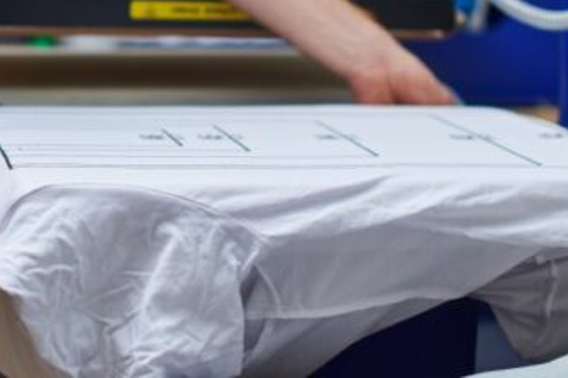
What is the length of the yellow warning label at (x=185, y=11) at its widest or tallest, whichever is longer (cm)? Digits only.

15

What distance separates the yellow warning label at (x=185, y=11) from the camera (cm)? Digits only.

293

